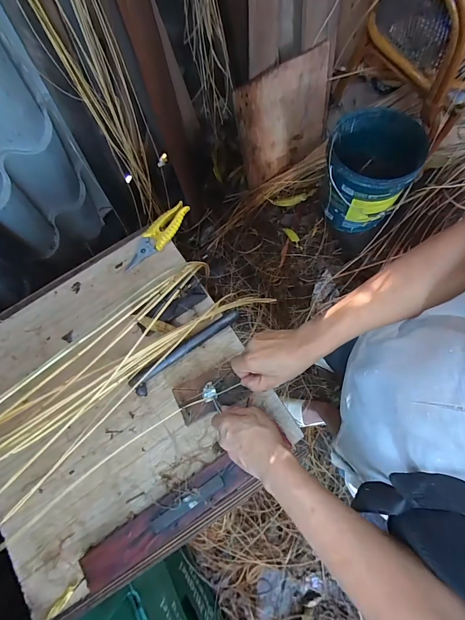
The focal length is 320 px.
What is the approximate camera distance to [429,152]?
108.5 cm

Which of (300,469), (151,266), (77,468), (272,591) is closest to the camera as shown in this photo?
(300,469)

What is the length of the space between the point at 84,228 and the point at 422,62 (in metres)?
1.424

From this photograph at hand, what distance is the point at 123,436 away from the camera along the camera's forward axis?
20.66 inches

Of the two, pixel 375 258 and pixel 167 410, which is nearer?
pixel 167 410

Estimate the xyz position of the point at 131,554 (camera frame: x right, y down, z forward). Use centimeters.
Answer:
(-14.6, 35.4, 46.2)

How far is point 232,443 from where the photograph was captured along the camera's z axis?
42.5 cm

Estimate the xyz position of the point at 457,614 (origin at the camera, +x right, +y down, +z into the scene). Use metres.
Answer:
(0.165, 0.223, 0.234)

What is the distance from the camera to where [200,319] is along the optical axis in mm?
548

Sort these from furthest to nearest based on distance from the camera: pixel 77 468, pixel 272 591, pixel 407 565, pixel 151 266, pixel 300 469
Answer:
1. pixel 272 591
2. pixel 151 266
3. pixel 77 468
4. pixel 300 469
5. pixel 407 565

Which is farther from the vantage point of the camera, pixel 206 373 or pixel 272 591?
pixel 272 591

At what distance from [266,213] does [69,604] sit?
1359 mm

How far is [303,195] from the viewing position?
4.748 feet

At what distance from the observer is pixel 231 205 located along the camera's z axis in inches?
56.35

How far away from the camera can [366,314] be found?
39.1cm

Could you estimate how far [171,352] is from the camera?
0.532 meters

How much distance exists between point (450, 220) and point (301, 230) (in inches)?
22.16

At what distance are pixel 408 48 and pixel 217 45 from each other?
0.704m

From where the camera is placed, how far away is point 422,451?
10.66 inches

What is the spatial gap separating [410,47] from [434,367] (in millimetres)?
1382

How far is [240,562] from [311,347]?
1000mm

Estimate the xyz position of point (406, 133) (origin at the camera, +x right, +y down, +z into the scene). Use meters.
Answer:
(0.590, -0.598, 1.086)

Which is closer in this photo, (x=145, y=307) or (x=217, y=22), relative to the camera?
(x=145, y=307)
